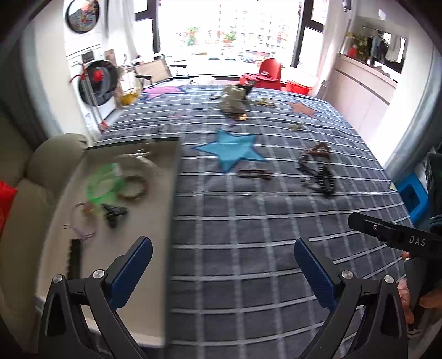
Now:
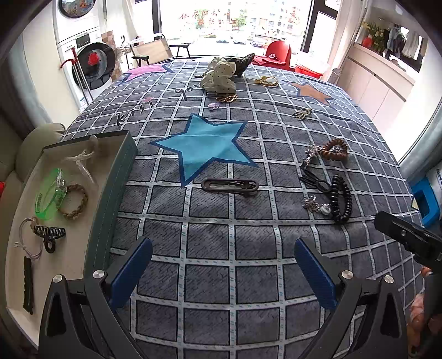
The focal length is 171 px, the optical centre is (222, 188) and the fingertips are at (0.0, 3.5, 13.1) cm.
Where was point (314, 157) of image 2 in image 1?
[306, 156]
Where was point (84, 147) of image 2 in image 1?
[140, 147]
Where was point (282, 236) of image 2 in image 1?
[291, 201]
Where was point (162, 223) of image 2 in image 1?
[214, 196]
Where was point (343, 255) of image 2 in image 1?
[332, 213]
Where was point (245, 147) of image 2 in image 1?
[259, 150]
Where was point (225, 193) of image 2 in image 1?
[252, 177]
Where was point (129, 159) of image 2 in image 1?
[181, 157]
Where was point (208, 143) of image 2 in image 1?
[235, 148]
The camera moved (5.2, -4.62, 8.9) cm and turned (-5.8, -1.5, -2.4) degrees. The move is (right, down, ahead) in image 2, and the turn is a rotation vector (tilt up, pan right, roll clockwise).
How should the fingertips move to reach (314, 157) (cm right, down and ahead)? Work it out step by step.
Match in image 1: (306, 156)
Lens distortion: too large to triangulate
Depth ≈ 21.1 cm
Right of the camera ≈ 12.8 cm
Down from the camera ≈ -4.4 cm
Offset = (right, down, depth) − fingertips = (12.8, -4.4, 21.1) − (0.0, 3.5, 13.1) = (12.8, -7.9, 8.0) cm
Between the fingers? no
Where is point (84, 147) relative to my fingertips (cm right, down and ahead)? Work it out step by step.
Match in image 1: (140, 147)
Lens distortion: too large to triangulate
Depth ≈ 16.9 cm
Right of the camera ≈ -18.5 cm
Down from the camera ≈ -5.6 cm
Offset = (right, down, depth) − fingertips = (-18.5, -5.6, 16.9) − (0.0, 3.5, 13.1) = (-18.5, -9.1, 3.8) cm
Between the fingers? no
